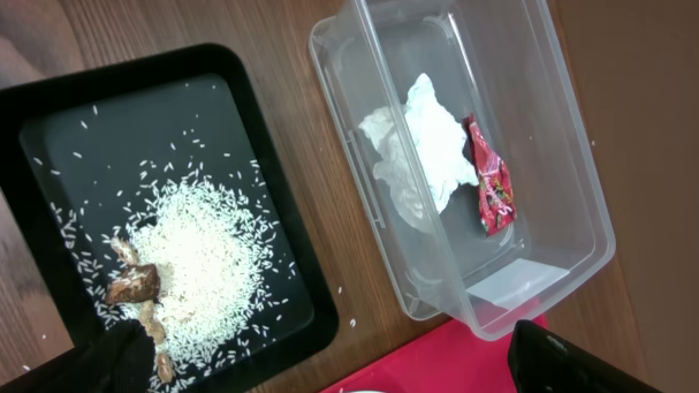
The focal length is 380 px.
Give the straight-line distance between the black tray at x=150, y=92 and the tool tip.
Estimated at 297 millimetres.
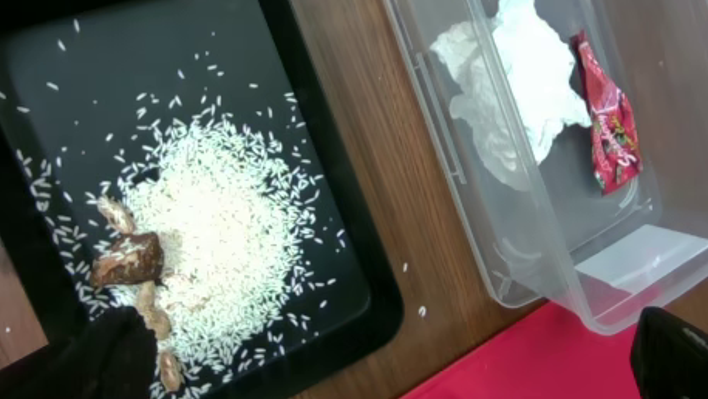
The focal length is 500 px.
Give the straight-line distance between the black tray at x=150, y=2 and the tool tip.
Estimated at 297 millimetres.
